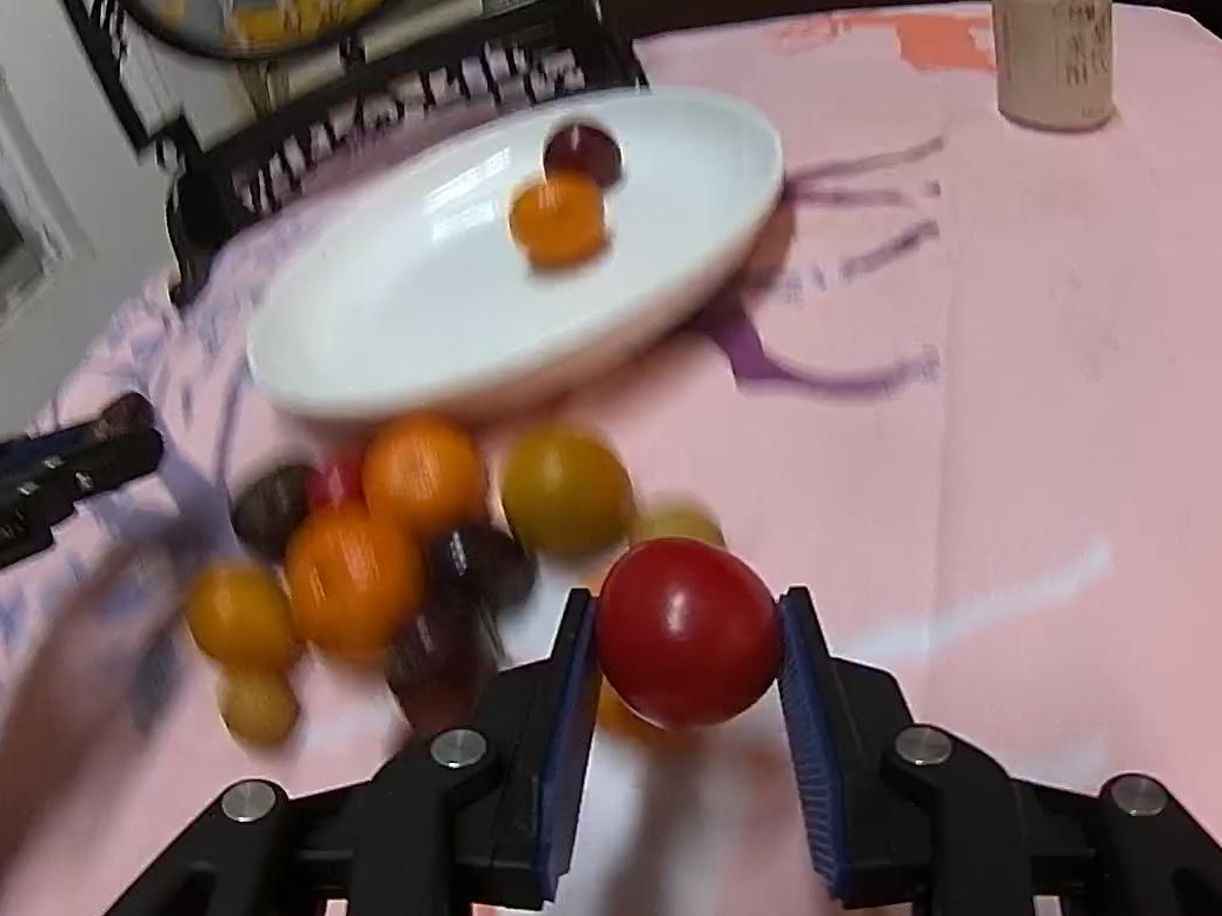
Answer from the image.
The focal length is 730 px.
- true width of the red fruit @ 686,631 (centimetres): 2.9
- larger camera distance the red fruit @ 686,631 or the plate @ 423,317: plate
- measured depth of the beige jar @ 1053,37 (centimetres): 28.3
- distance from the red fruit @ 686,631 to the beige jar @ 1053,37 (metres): 0.332
